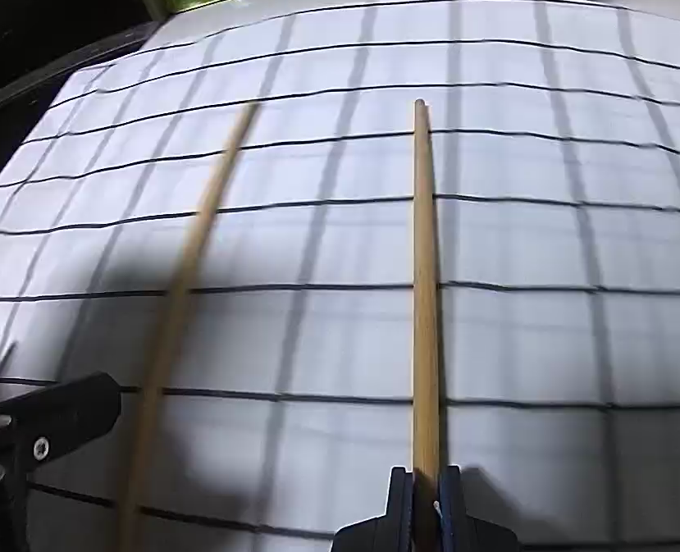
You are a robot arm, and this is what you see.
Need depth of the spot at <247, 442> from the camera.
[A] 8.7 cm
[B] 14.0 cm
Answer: [B] 14.0 cm
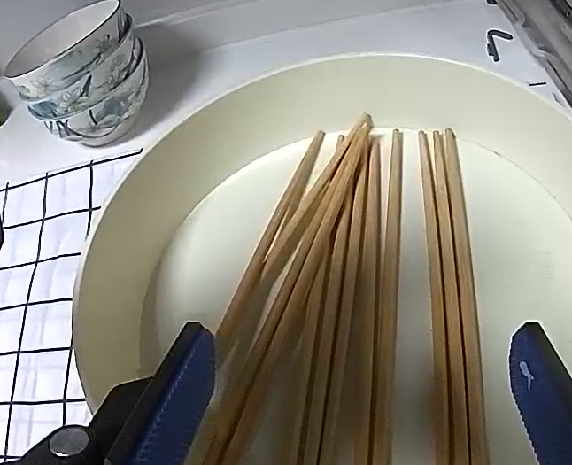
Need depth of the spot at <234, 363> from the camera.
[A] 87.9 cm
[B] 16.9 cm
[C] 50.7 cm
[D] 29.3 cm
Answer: [D] 29.3 cm
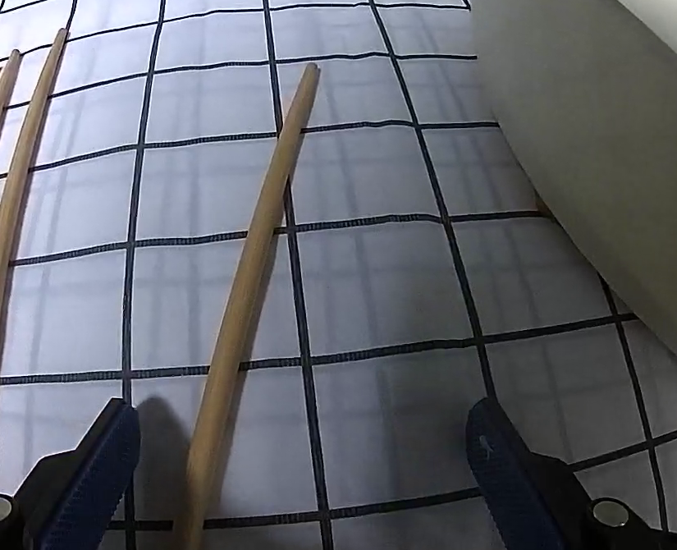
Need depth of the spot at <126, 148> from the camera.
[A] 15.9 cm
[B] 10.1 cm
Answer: [A] 15.9 cm
